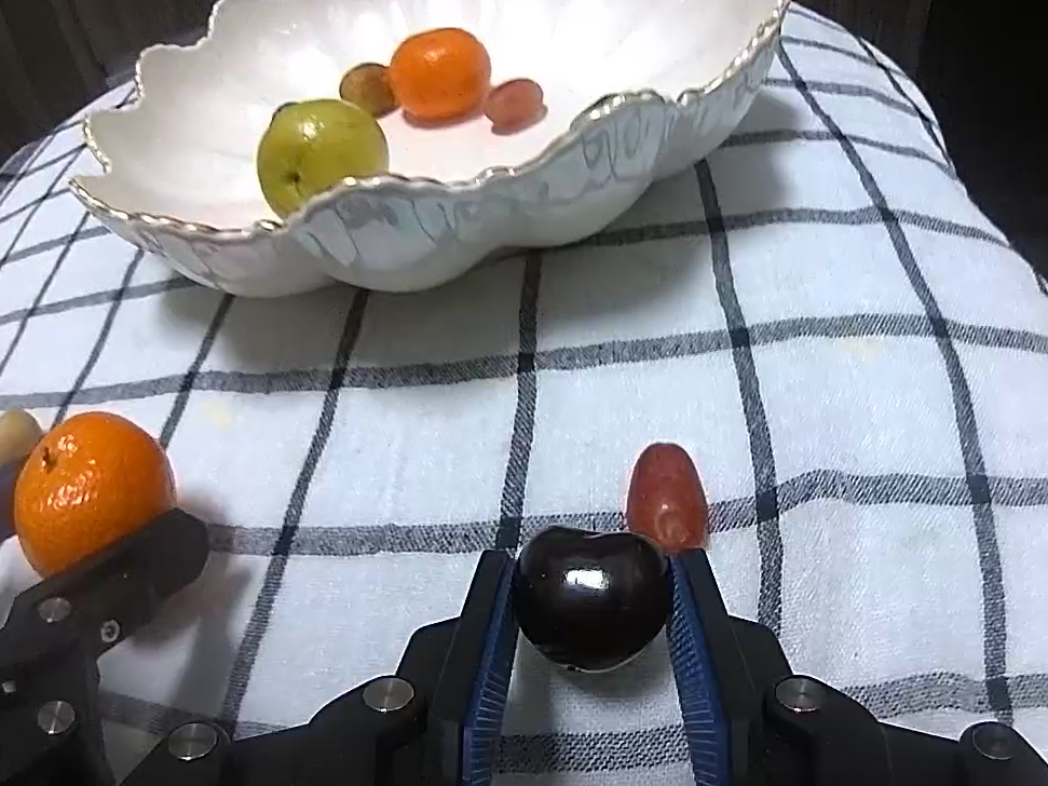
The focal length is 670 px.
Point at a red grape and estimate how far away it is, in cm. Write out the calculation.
Pixel: (667, 496)
Edge pixels: (626, 499), (706, 499)
Apparent size = 706 - 626 = 80 px
Physical size ≈ 1.8 cm
Distance from the camera = focal length × physical size / apparent size = 670 × 1.8 / 80 = 15.1 cm
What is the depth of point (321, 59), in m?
0.303
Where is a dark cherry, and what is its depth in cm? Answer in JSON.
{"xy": [589, 598], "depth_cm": 10.8}
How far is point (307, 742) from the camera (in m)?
0.064
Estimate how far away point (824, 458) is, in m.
0.159
